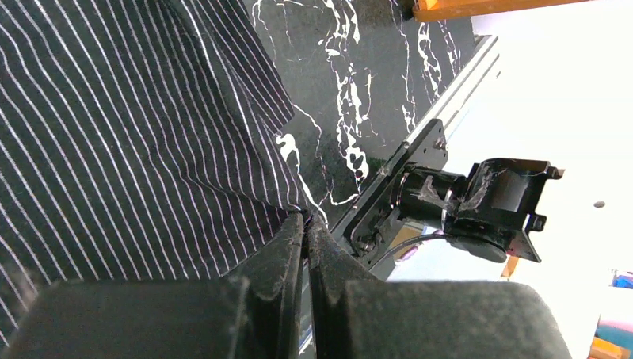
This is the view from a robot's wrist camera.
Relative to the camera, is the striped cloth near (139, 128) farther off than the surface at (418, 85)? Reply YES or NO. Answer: NO
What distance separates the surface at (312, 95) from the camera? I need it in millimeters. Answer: 270 mm
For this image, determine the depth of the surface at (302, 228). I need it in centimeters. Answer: 12.1 cm
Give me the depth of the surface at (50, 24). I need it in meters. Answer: 0.147 m
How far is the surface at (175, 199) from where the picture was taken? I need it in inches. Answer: 8.0 in
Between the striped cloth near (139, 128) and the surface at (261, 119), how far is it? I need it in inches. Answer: 2.9 in
